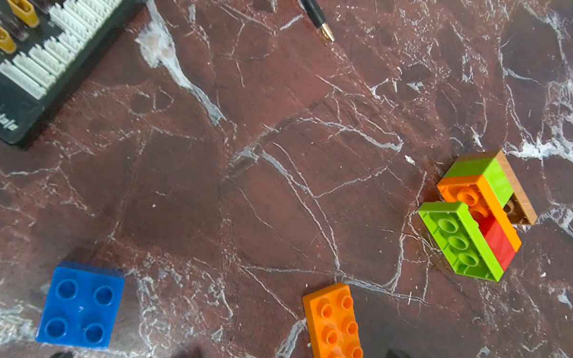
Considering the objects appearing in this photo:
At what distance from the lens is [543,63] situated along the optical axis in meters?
0.38

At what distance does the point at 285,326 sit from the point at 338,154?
116 mm

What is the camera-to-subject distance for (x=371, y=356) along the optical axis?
240 mm

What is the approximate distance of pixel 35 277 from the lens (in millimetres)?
136

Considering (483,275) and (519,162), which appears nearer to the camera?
(483,275)

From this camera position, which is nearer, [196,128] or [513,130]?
[196,128]

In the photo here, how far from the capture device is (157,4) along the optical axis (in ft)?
0.58

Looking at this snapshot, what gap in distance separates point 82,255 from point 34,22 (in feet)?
0.35

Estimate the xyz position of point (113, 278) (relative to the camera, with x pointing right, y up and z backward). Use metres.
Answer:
(-0.083, -0.045, -0.139)

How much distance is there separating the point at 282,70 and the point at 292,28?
3.1 cm

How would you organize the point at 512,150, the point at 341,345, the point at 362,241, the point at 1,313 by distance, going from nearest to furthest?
the point at 1,313 → the point at 341,345 → the point at 362,241 → the point at 512,150

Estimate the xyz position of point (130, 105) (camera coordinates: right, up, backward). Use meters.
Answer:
(-0.087, 0.039, -0.166)

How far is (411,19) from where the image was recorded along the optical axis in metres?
0.28

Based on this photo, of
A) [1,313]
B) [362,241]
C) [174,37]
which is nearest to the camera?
[1,313]

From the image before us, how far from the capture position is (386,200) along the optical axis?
0.26 m

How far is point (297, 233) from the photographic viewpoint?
0.22 metres

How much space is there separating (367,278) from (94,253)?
18.5cm

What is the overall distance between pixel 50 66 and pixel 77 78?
0.01m

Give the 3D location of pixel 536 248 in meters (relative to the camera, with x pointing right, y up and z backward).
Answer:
(0.228, -0.062, -0.348)

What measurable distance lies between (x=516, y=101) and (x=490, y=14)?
79mm

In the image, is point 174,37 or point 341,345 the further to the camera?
point 341,345

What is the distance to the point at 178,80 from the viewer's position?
18.1cm

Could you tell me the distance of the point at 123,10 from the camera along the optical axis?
0.15 meters
